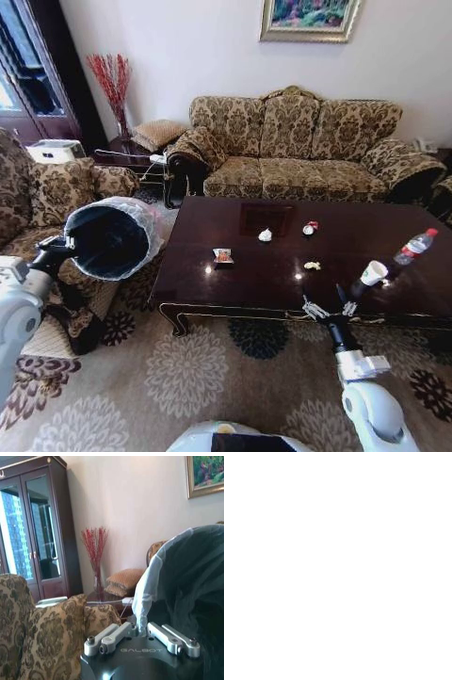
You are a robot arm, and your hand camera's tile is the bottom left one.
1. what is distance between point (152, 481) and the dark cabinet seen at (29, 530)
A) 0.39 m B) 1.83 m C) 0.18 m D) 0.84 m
B) 1.83 m
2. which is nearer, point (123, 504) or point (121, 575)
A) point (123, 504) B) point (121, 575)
B) point (121, 575)
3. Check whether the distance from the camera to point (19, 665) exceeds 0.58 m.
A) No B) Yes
B) Yes
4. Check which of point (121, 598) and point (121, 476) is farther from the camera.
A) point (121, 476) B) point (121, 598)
A) point (121, 476)
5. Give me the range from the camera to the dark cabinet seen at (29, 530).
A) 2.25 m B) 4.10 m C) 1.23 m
A) 2.25 m
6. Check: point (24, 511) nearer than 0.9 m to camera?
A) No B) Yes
A) No
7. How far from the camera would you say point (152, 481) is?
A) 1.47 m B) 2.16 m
B) 2.16 m
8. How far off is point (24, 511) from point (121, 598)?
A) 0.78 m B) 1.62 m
B) 1.62 m
